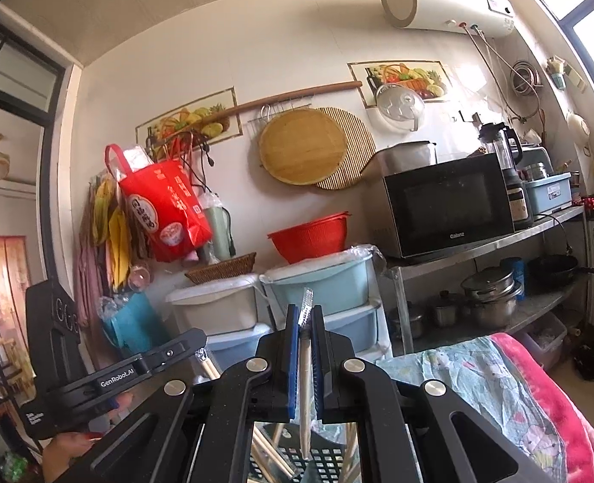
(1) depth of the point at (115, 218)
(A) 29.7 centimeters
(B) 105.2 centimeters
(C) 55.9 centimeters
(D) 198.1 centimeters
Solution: (B) 105.2 centimeters
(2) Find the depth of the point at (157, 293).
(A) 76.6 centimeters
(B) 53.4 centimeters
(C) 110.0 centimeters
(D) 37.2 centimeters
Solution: (C) 110.0 centimeters
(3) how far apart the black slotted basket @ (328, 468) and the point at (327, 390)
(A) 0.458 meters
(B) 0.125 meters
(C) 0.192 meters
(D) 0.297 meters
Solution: (D) 0.297 meters
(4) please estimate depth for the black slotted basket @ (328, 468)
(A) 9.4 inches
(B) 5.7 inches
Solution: (A) 9.4 inches
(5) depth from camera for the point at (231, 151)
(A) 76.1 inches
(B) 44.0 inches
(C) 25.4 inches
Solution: (B) 44.0 inches
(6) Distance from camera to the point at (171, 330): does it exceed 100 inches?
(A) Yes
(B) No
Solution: (B) No
